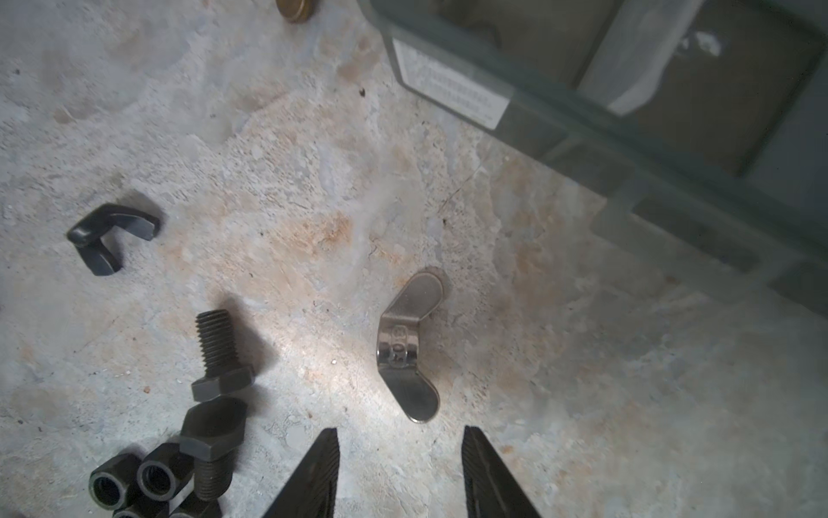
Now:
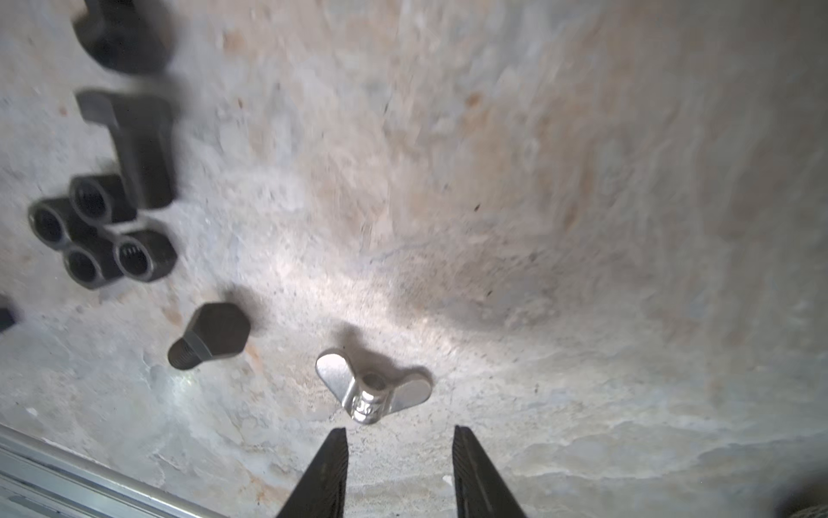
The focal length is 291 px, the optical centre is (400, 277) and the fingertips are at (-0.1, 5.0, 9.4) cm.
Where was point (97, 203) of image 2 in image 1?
[163, 481]
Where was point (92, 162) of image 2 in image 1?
[160, 430]
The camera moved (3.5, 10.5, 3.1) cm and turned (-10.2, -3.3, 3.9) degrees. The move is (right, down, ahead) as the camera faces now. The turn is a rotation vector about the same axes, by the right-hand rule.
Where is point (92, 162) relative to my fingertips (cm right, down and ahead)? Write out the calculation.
In image 1: (160, 430)
Lens distortion: small
Corrected for the turn = (160, 430) rotated by (10.2, 3.3, -3.9) degrees = (211, 377)
Parallax in y = 377 - 162 = 215 px
Pixels from centre = 377 - 277 = 100 px
Depth = (focal length * move down - pixels from centre * move ahead) / parallax = (291 * 10.5 - 100 * 3.1) / 215 = (3055.5 - 310) / 215 = 2745.5 / 215 = 12.8 cm
Right of the camera ≈ -13.6 cm
Down from the camera ≈ -4.8 cm
From the fingertips = (right, down, depth) - fingertips = (-13.6, -4.8, 12.8) - (-0.1, 5.0, 9.4) = (-13.5, -9.8, 3.4) cm
If I closed now, would that point be between the fingertips? no
